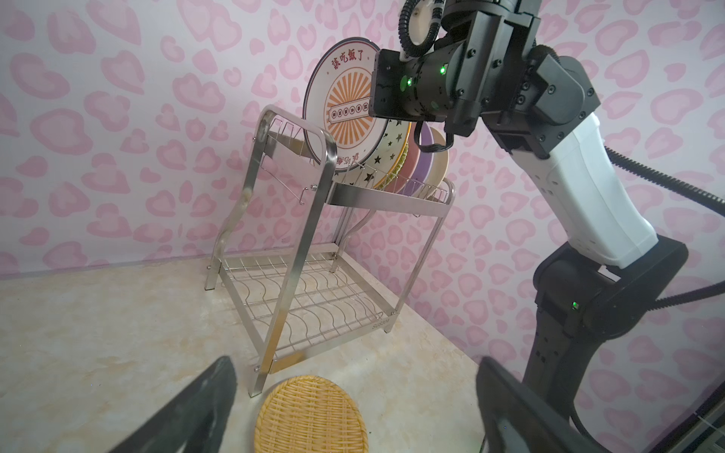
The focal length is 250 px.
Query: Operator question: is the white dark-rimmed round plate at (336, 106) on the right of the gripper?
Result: No
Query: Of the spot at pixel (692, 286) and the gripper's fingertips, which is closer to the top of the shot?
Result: The spot at pixel (692, 286)
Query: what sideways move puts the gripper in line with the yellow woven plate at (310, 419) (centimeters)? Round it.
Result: 7 centimeters to the left
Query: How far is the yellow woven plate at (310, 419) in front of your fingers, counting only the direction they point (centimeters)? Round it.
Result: 17 centimeters
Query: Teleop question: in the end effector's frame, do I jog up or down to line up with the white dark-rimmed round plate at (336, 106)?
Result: Up
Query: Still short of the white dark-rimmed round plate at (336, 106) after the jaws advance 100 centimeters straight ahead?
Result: No
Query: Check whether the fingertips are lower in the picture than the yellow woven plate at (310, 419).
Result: No
